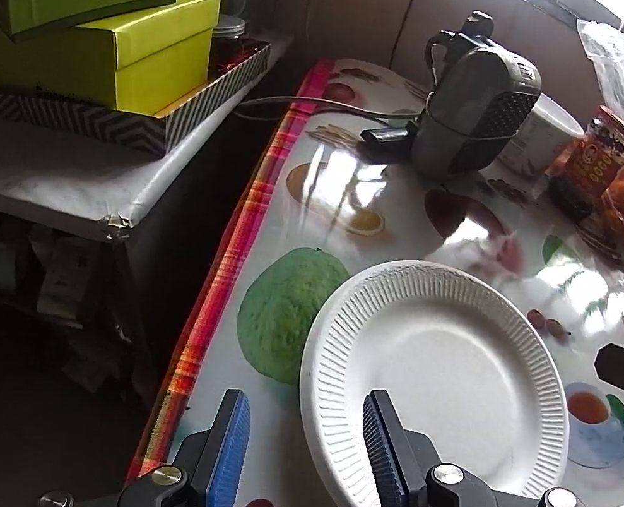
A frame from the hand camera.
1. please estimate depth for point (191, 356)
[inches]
7.2 in
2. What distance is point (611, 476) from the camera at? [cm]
17.9 cm
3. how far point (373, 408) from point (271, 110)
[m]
0.370 m
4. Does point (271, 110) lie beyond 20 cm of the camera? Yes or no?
yes
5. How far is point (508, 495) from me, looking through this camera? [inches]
2.4 in
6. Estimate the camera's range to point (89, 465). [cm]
58.4 cm
